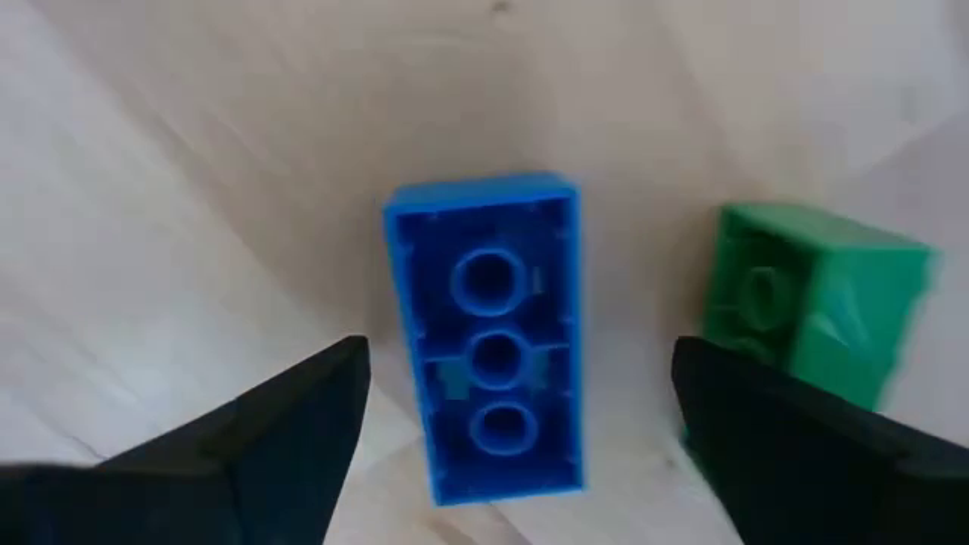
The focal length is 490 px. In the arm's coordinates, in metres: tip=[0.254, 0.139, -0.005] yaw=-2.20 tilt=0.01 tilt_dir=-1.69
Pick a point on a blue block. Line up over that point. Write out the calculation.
Blue block: pixel (488, 341)
Where the gripper would land: (529, 353)
Offset right in the picture ~ -0.010 m
Offset up in the picture ~ 0.007 m
Picture right, in the arm's axes = (cos(yaw), sin(yaw)) = (cos(-2.20), sin(-2.20)) = (-0.589, -0.808)
Picture up, in the arm's axes = (-sin(yaw), cos(yaw)) = (0.808, -0.589)
Move = offset right * picture right + offset up * picture up = -0.010 * (-0.589, -0.808) + 0.007 * (0.808, -0.589) = (0.012, 0.004) m
New position = tip + move = (0.254, 0.139) + (0.012, 0.004) = (0.266, 0.143) m
Length of the move = sqrt(0.012**2 + 0.004**2) = 0.013 m
Lined up before moving (within 0.02 m)? 0.013 < 0.02, so yes
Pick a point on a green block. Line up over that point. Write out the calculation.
Green block: pixel (810, 295)
Where the gripper would land: (529, 353)
Offset right in the picture ~ 0.043 m
Offset up in the picture ~ 0.024 m
Picture right, in the arm's axes = (cos(yaw), sin(yaw)) = (cos(-2.20), sin(-2.20)) = (-0.589, -0.808)
Picture up, in the arm's axes = (-sin(yaw), cos(yaw)) = (0.808, -0.589)
Move = offset right * picture right + offset up * picture up = 0.043 * (-0.589, -0.808) + 0.024 * (0.808, -0.589) = (-0.006, -0.049) m
New position = tip + move = (0.254, 0.139) + (-0.006, -0.049) = (0.248, 0.090) m
Length of the move = sqrt((-0.006)**2 + (-0.049)**2) = 0.049 m
Lined up before moving (within 0.02 m)? 0.049 >= 0.02, so no
